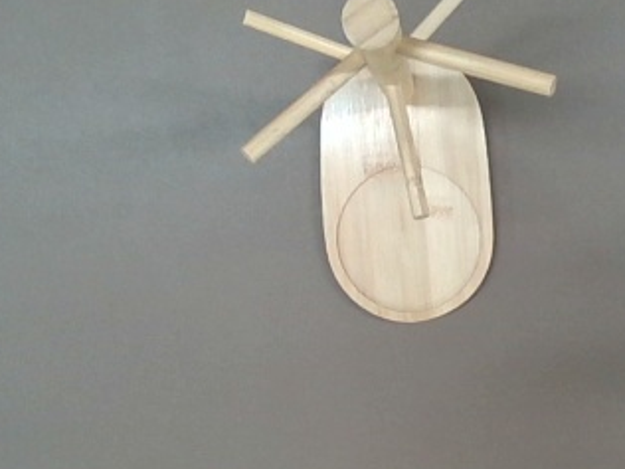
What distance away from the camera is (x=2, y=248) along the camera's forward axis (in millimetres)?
689

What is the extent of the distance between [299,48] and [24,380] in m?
0.37

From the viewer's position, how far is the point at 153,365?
67.9 cm

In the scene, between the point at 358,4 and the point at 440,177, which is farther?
the point at 440,177

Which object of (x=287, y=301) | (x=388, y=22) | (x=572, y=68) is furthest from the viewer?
(x=287, y=301)

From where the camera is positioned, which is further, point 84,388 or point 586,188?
point 84,388

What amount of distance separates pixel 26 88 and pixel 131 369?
24.2cm

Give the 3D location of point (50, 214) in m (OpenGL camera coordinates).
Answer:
(-0.213, 0.014, -0.680)

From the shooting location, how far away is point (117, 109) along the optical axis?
664 millimetres

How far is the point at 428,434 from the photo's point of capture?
64.8 centimetres

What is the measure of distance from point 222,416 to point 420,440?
17.3cm

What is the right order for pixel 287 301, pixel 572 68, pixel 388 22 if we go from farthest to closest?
pixel 287 301 > pixel 572 68 > pixel 388 22

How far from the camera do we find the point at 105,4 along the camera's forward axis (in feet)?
2.16

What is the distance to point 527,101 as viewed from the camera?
613mm

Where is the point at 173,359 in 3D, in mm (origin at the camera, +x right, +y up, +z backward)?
(-118, -108, -676)

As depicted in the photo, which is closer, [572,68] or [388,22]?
[388,22]

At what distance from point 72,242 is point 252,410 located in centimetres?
20.5

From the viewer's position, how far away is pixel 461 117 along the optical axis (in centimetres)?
61.2

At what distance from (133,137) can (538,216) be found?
0.34 metres

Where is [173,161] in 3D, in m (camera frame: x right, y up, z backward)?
(-0.110, 0.057, -0.661)

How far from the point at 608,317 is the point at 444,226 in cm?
16.0

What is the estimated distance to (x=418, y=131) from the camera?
2.029 feet

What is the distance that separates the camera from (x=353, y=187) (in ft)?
2.07
